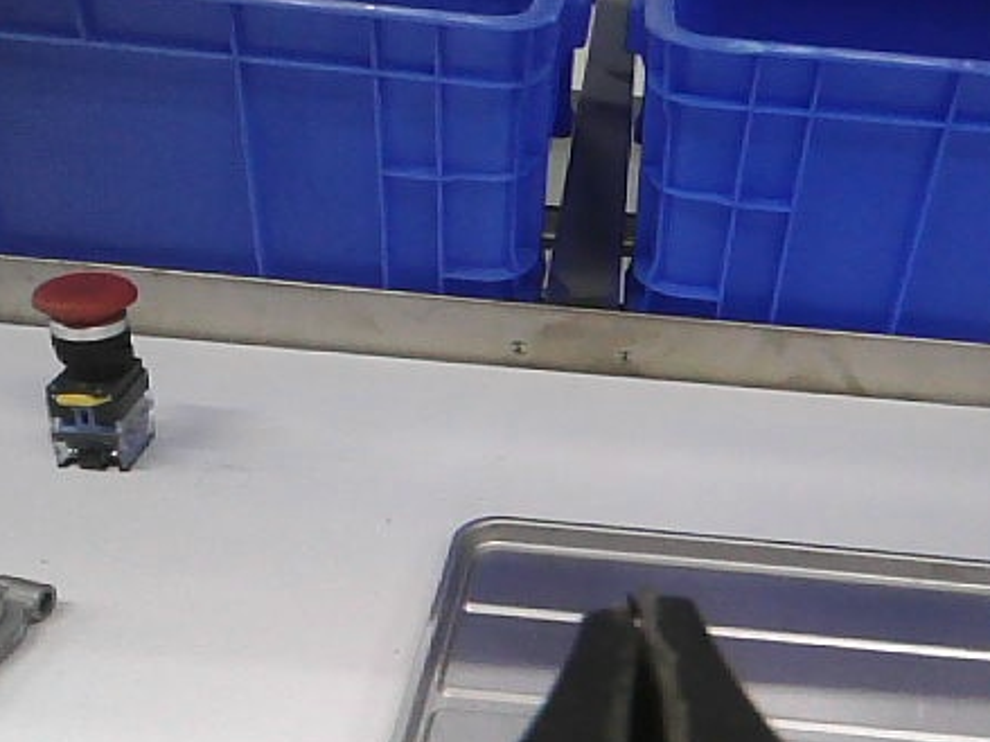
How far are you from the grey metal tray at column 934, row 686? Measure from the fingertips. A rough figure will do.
From the end effector fingertips to the grey metal tray at column 934, row 686 it is 0.30 m.
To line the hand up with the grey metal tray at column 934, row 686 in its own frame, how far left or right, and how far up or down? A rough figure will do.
The alignment correction needed for the grey metal tray at column 934, row 686 in the tool frame is 0.11 m right and 0.17 m down.
